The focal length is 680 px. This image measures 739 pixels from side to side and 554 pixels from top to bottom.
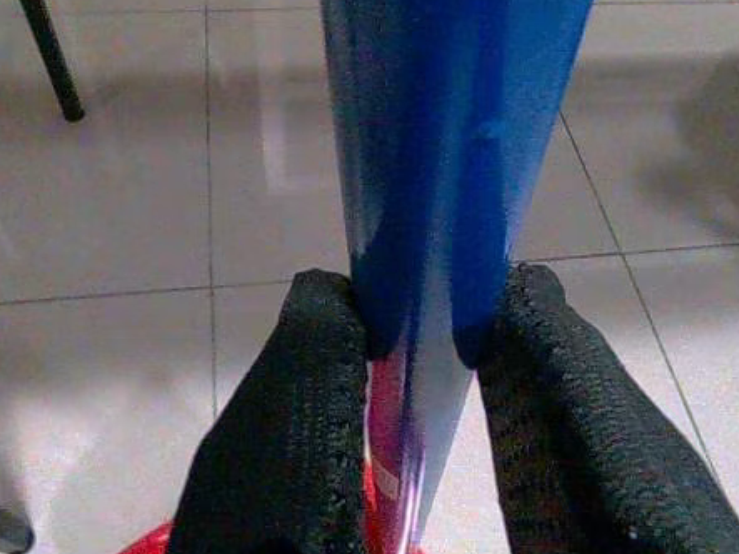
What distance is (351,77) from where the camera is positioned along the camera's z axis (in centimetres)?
6.0

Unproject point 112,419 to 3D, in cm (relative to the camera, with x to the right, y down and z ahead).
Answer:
(-27.0, 14.9, 71.1)

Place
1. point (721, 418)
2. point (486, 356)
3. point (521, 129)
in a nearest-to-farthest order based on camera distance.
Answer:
point (521, 129)
point (486, 356)
point (721, 418)

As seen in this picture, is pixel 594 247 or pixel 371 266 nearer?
pixel 371 266

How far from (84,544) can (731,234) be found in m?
0.853

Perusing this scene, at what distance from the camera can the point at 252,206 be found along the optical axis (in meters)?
0.857

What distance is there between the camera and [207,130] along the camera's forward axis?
91.1cm

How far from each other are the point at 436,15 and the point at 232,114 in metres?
0.922

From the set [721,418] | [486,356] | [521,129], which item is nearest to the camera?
[521,129]

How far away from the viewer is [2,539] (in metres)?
0.613

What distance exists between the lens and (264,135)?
914 mm

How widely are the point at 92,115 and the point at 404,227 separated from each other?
0.952m

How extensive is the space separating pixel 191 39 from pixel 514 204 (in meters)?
1.035

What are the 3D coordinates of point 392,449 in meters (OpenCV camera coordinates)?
(0.004, 0.032, 0.127)

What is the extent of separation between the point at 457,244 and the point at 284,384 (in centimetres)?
2.3

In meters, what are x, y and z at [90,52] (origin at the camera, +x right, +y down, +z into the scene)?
(-0.413, -0.332, 0.972)

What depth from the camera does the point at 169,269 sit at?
807 millimetres

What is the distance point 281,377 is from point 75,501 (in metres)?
0.690

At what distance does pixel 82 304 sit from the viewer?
779mm

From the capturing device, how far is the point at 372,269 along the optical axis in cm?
7.8

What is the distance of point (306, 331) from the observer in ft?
0.258

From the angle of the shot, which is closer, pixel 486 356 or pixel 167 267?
pixel 486 356
